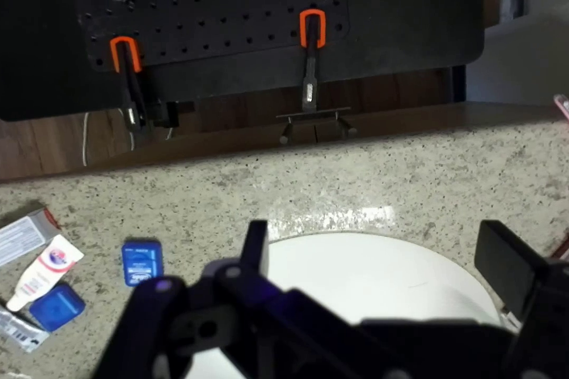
A vertical line starts at the photo's centre and slides sideways. To cross the blue case at pixel (141, 251) before reaching a side edge, which way should it slide, left or right?
left
Which side of centre would the box at pixel (18, 238) appear on in a copy of this photo wrongly mirrored left-to-right once, left or right?
right
If you faced the camera, which of your ears, left or right, would be nearer to the toothpaste tube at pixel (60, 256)?
right
